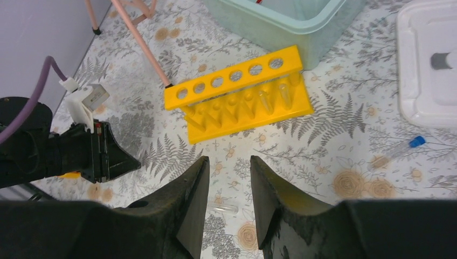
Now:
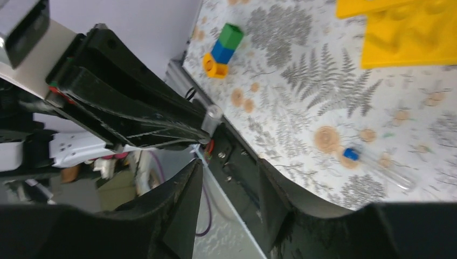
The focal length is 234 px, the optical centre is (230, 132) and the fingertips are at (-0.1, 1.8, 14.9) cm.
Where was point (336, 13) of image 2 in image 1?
[167, 111]
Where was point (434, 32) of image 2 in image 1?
[219, 118]
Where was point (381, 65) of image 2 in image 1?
[200, 139]
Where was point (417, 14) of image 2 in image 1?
[210, 110]
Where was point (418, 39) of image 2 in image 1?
[214, 121]
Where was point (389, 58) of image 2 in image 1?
[203, 133]
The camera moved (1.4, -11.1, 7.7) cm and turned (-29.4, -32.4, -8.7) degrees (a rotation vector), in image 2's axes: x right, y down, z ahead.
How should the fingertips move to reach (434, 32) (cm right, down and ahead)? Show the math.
In image 1: (219, 118)
Lens distortion: small
Without the rotation = (219, 118) rotated by (29.4, 32.4, 8.7) degrees = (396, -27)
Disparity in y = -27 - 32 = -59 px
Pixels from centre = -27 - 132 = -159 px
Depth = (focal length * move down - pixels from centre * move ahead) / disparity = (234 * (-11.1) - (-159) * 7.7) / (-59) = (-2597.4 - (-1224.3)) / (-59) = -1373.1 / (-59) = 23.3 cm
Right of the camera: about 20.5 cm
Down from the camera: about -10.1 cm
From the fingertips = (right, down, depth) - fingertips = (20.5, -10.1, 23.3) - (-0.1, 1.8, 14.9) = (20.6, -11.9, 8.4) cm
Between the fingers? no
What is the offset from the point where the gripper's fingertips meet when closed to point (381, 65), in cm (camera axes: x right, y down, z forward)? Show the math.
In image 1: (200, 139)
Lens distortion: small
Without the rotation = (200, 139) rotated by (29.4, 32.4, 8.7) degrees = (359, 6)
Disparity in y = 6 - 65 = -59 px
Pixels from centre = 6 - 132 = -126 px
Depth = (focal length * move down - pixels from centre * move ahead) / disparity = (234 * (-11.1) - (-126) * 7.7) / (-59) = (-2597.4 - (-970.2)) / (-59) = -1627.2 / (-59) = 27.6 cm
Right of the camera: about 18.1 cm
Down from the camera: about -8.0 cm
From the fingertips = (right, down, depth) - fingertips = (18.1, -8.0, 27.6) - (-0.1, 1.8, 14.9) = (18.2, -9.8, 12.7) cm
Between the fingers? no
